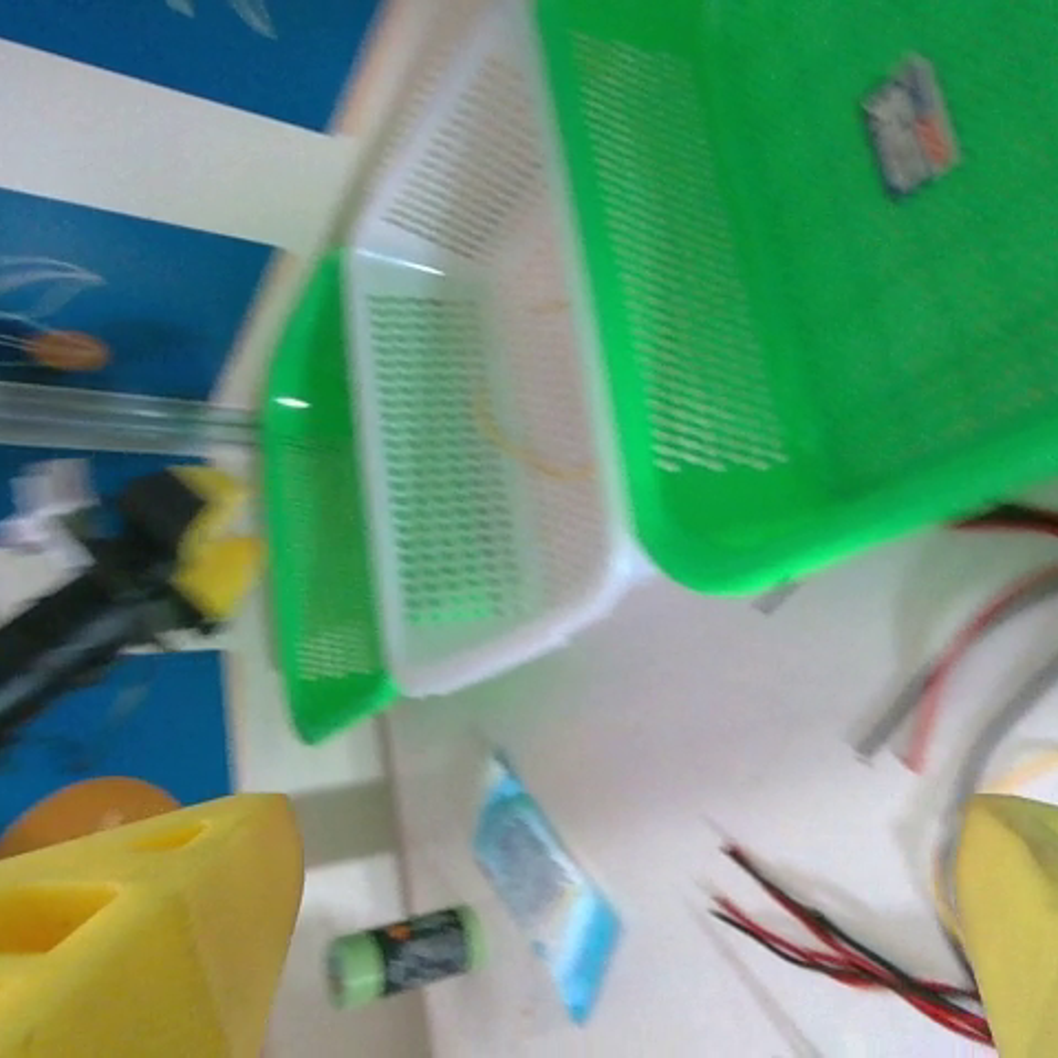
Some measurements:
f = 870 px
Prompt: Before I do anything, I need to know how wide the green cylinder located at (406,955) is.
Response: 2.0 in

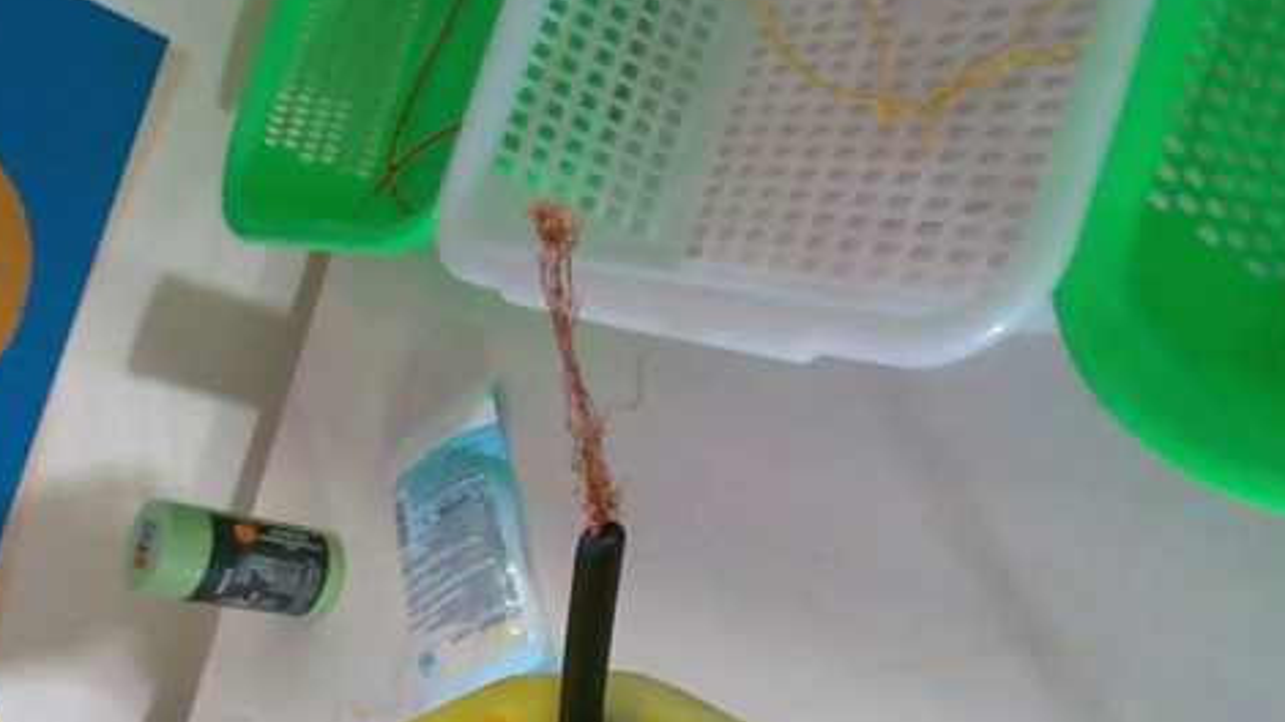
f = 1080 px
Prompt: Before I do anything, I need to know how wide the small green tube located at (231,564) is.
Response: 1.8 in

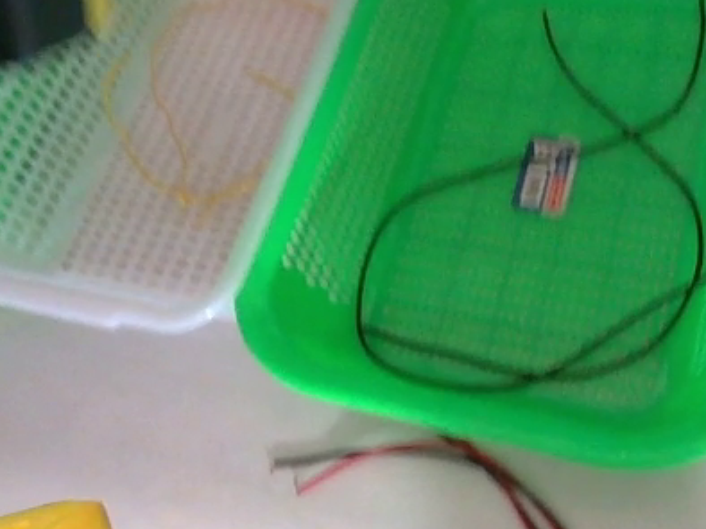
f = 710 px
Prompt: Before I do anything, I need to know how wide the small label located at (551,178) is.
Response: 1.3 in

